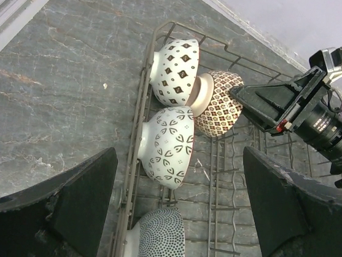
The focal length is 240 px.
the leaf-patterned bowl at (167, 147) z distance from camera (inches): 11
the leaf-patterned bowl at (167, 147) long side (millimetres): 97
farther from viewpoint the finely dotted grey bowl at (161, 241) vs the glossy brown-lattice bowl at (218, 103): glossy brown-lattice bowl
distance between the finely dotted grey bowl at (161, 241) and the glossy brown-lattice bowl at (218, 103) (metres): 0.20
